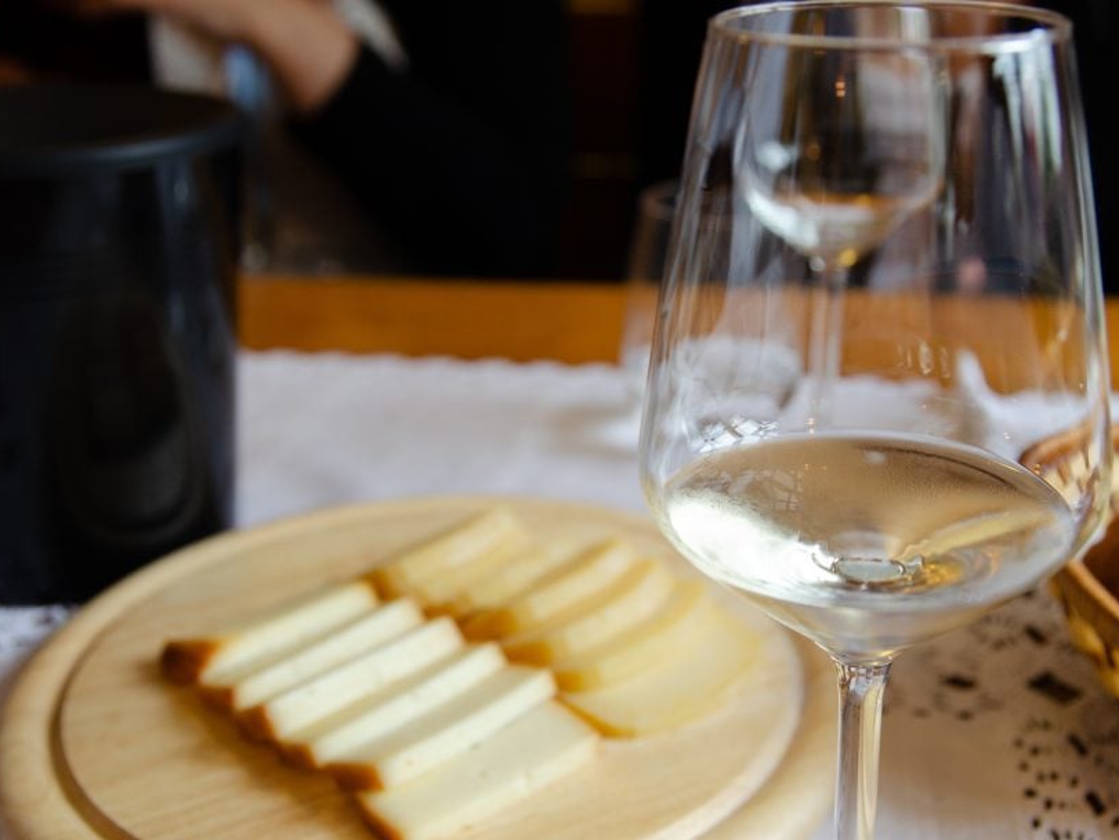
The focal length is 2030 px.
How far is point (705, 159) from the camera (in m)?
0.505
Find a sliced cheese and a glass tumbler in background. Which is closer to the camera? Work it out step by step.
Sliced cheese: pixel (481, 781), depth ≈ 57.9 cm
Glass tumbler in background: pixel (645, 279), depth ≈ 83.5 cm
Comparison: 57.9 < 83.5
Closer: sliced cheese
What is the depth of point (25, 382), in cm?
66.3
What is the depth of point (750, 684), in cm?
64.6
